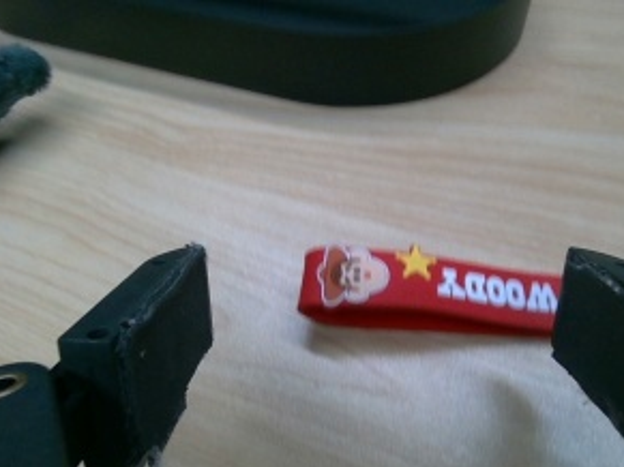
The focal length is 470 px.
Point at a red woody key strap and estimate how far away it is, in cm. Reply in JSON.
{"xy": [412, 290], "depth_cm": 11.4}
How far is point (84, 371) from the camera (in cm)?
6.3
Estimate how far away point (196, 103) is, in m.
0.187
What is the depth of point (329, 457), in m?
0.105
